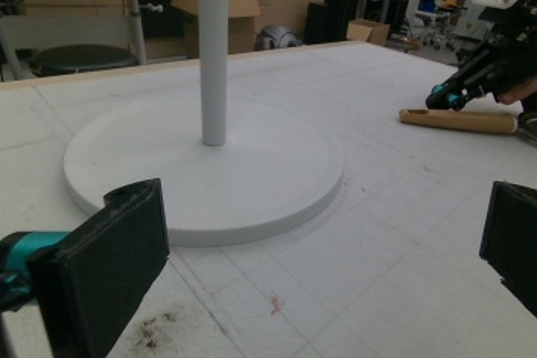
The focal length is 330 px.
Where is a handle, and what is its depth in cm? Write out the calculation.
Location: (466, 121)
Endpoints: (399, 116), (515, 125)
Size in pixels = sqrt((515 - 399)^2 + (125 - 116)^2) = 116 px
Physical size: about 12.8 cm
Distance = focal length * physical size / size in pixels = 330 * 12.8 / 116 = 36.4 cm
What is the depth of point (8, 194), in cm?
20.8
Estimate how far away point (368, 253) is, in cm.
19.7
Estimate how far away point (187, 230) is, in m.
0.18
